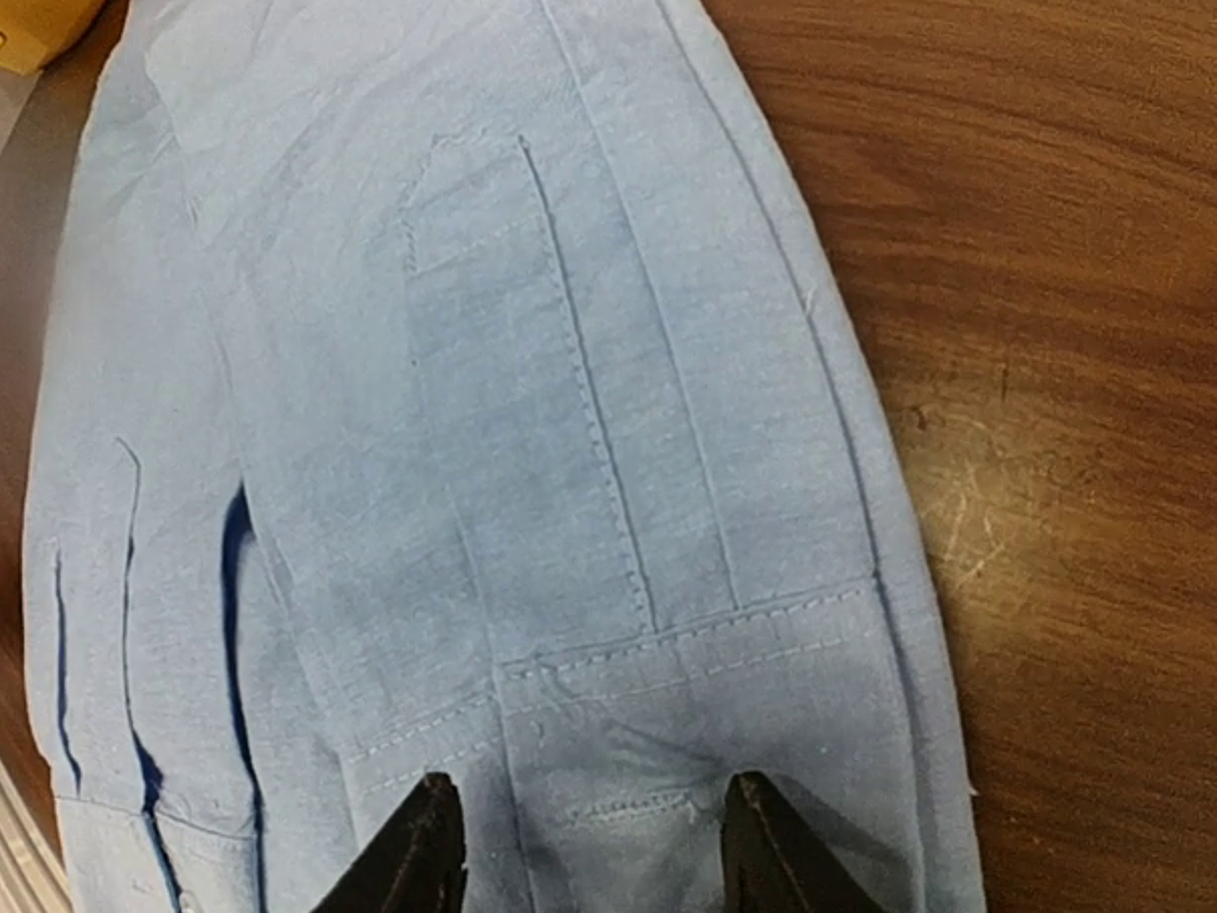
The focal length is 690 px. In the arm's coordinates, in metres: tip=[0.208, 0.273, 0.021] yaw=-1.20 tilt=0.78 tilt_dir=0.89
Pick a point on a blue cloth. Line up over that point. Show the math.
Blue cloth: at (462, 440)
Spot straight below the gripper: (601, 806)
Error right in the image ≈ -0.025 m
Error up in the image ≈ 0.061 m
Image right, in the arm's axes = (cos(yaw), sin(yaw)) = (cos(-1.20), sin(-1.20)) = (0.362, -0.932)
Image up, in the arm's axes = (-sin(yaw), cos(yaw)) = (0.932, 0.362)
Move = error right × image right + error up × image up = -0.025 × (0.362, -0.932) + 0.061 × (0.932, 0.362) = (0.048, 0.045) m
Goal = tip + move = (0.208, 0.273) + (0.048, 0.045) = (0.256, 0.318) m
Distance to move = √(0.048² + 0.045²) = 0.066 m
Already lined up (within 0.02 m)? 0.066 ≥ 0.02, so no
